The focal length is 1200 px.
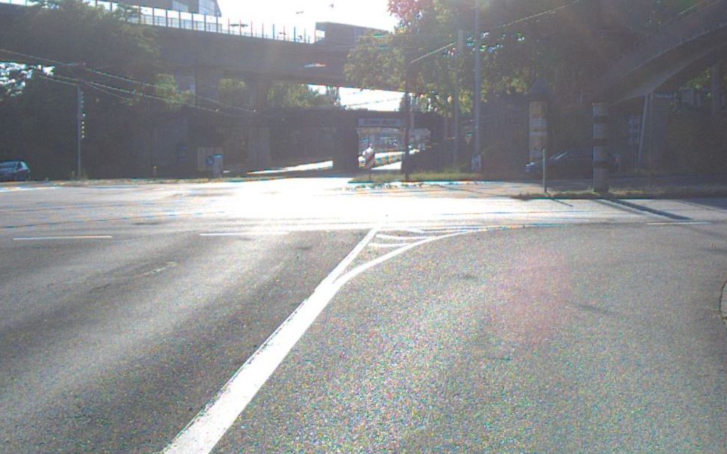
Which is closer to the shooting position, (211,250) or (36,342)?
(36,342)

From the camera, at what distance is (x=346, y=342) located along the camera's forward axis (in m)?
9.50

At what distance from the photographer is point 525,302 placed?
1185 centimetres

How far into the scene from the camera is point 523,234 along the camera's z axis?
20.4m

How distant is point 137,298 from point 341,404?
218 inches

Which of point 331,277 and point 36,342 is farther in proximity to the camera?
point 331,277

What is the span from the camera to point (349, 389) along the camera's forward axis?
775 cm

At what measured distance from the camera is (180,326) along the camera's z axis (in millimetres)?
10550

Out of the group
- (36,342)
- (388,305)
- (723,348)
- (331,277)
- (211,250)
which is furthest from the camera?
(211,250)

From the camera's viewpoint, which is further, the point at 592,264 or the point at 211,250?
the point at 211,250

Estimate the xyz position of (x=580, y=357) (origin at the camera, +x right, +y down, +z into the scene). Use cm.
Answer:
(161, 93, 886)

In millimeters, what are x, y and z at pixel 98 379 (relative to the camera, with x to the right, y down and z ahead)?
(-1721, 946, 8162)

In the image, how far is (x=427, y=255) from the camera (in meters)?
16.9

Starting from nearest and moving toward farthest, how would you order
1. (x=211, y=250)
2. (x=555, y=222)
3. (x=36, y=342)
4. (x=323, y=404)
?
(x=323, y=404), (x=36, y=342), (x=211, y=250), (x=555, y=222)

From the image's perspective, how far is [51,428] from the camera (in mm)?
6845

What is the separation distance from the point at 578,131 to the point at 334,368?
68.3 metres

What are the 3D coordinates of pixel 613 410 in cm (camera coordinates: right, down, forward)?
(148, 104, 709)

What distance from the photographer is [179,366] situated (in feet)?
28.2

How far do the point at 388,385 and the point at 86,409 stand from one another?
185 cm

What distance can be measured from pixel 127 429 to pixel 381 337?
3.25 meters

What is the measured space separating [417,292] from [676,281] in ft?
10.7

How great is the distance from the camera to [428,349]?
9.07 meters

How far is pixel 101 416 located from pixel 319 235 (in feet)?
43.0
